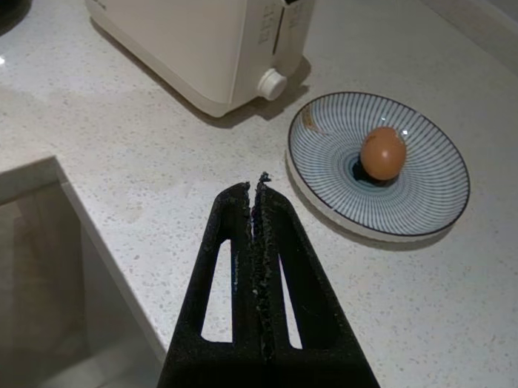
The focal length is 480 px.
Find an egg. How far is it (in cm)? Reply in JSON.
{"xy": [384, 153], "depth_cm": 44.6}
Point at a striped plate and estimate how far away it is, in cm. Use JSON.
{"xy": [417, 202], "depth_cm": 46.4}
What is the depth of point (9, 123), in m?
0.456
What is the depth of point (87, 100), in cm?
48.8
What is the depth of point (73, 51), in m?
0.527
